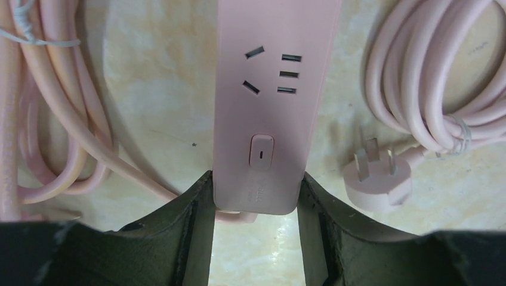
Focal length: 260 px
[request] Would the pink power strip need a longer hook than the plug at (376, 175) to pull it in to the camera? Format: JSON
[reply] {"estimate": "no"}
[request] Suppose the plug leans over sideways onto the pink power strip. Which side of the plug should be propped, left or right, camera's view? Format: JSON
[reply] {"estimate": "left"}
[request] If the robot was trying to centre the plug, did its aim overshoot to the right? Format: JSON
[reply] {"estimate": "no"}
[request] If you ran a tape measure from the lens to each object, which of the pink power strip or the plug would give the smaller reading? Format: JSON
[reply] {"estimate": "the pink power strip"}
